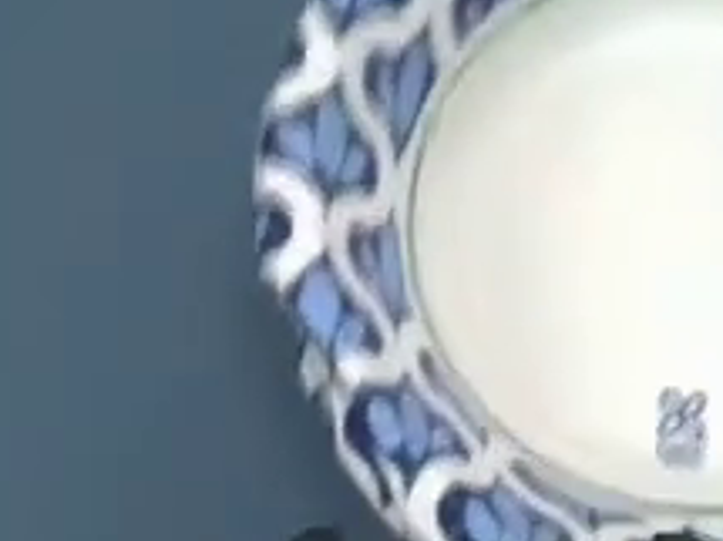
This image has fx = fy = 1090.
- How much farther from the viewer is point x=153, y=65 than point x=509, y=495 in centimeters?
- 7.9cm
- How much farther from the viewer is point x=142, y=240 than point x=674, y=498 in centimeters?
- 6.0cm
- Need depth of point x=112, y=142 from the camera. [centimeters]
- 28.1cm
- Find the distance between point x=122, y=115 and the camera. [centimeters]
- 28.2cm
